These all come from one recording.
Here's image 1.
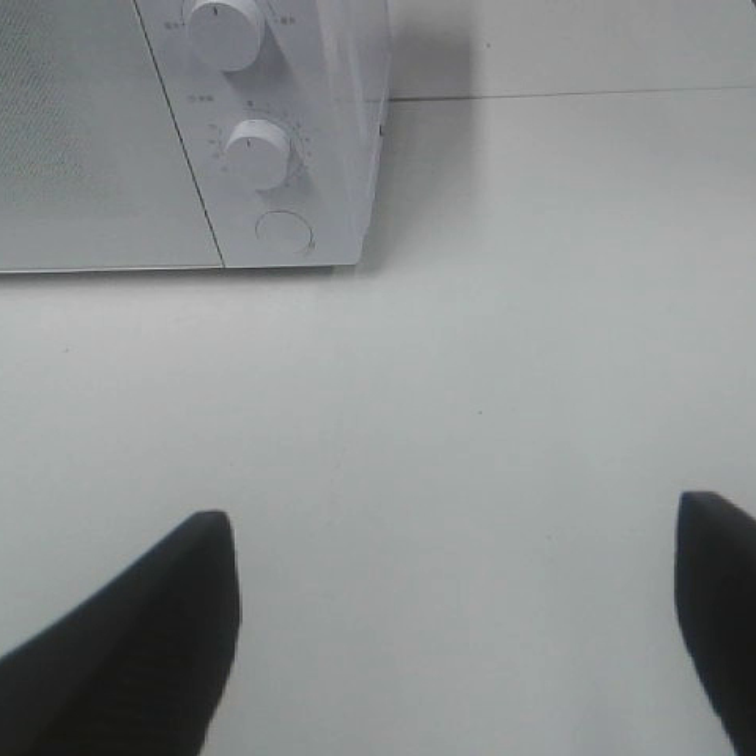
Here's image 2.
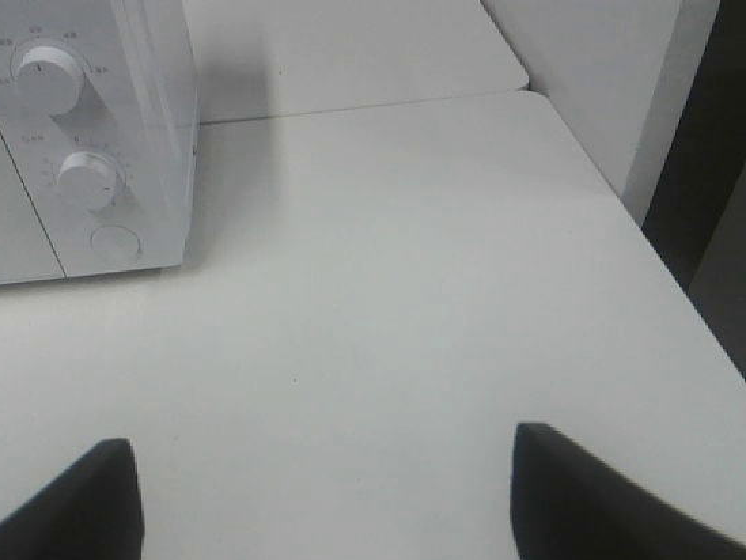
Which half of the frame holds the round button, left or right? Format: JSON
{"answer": "left"}
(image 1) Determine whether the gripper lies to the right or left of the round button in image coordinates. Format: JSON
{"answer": "right"}
